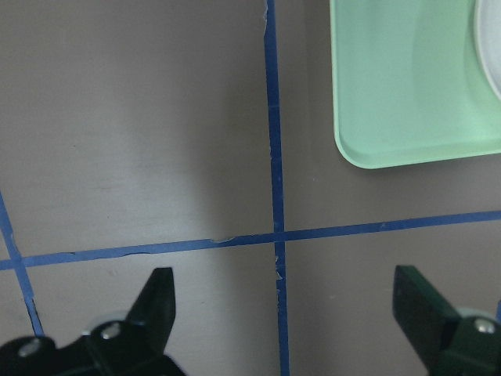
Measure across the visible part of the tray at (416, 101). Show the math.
Physical size ≈ 13.6 cm
Edge pixels: (333, 84), (486, 79)
Apparent size = √((486 - 333)² + (84 - 79)²) = 153 px
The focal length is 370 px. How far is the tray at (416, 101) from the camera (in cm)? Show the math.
Distance = focal length × physical size / apparent size = 370 × 13.6 / 153 = 32.9 cm
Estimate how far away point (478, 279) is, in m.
0.381
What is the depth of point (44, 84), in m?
0.286
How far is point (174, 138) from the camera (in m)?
0.308
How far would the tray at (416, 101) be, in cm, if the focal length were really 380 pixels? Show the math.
Distance = focal length × physical size / apparent size = 380 × 13.6 / 153 = 33.8 cm
